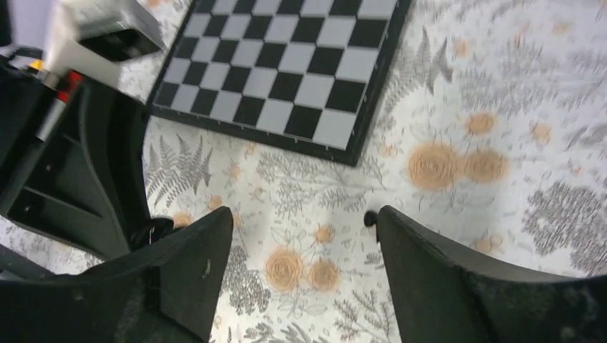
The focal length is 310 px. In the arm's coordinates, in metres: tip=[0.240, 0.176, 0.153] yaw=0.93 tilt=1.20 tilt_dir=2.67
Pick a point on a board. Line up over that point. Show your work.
Board: pixel (273, 76)
Going straight down, the gripper lands at: (373, 238)
Gap right in the image ≈ -0.097 m
Gap up in the image ≈ 0.181 m
Image right, in the arm's axes = (cos(yaw), sin(yaw)) = (cos(0.93), sin(0.93)) = (0.598, 0.802)
Image up, in the arm's axes = (-sin(yaw), cos(yaw)) = (-0.802, 0.598)
Move = gap right × image right + gap up × image up = -0.097 × (0.598, 0.802) + 0.181 × (-0.802, 0.598) = (-0.203, 0.030) m
New position = tip + move = (0.240, 0.176) + (-0.203, 0.030) = (0.037, 0.206) m
Length of the move = √((-0.203)² + 0.030²) = 0.205 m
Lined up before moving (within 0.02 m)? 0.205 ≥ 0.02, so no
